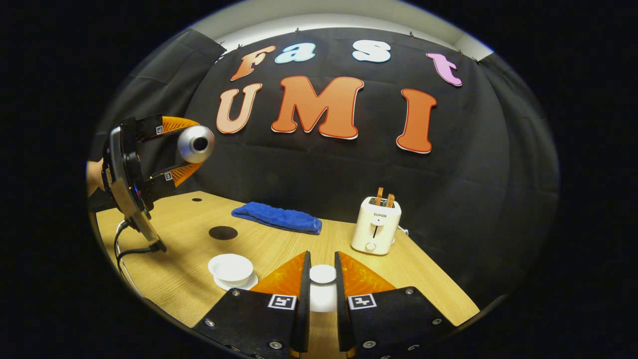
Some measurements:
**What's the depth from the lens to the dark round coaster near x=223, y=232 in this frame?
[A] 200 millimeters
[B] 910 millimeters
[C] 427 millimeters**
C

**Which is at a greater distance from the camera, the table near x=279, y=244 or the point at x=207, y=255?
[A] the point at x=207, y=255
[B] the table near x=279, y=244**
B

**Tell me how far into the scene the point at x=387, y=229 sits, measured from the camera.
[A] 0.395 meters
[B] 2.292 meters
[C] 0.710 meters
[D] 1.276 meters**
A

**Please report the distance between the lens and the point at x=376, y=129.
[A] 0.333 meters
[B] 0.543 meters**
B

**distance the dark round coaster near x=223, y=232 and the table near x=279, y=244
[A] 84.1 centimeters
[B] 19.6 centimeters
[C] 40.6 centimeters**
B

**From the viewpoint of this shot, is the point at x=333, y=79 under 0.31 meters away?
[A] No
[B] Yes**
A

